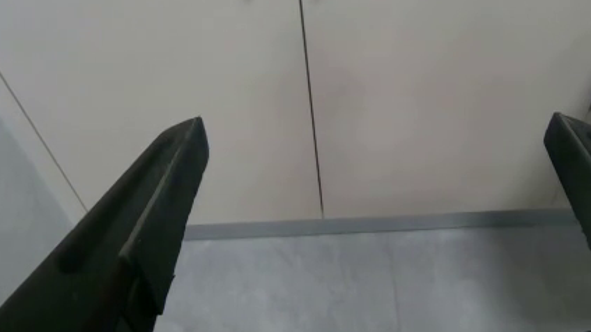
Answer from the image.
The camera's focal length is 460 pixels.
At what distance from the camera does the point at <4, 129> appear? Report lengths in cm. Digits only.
67.8
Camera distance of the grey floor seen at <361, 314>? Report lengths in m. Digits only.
0.780
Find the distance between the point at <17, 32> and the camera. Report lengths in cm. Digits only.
58.3
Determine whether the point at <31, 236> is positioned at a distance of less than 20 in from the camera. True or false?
false
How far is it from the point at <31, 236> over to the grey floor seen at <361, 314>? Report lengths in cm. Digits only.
53.2
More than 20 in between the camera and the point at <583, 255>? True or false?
true
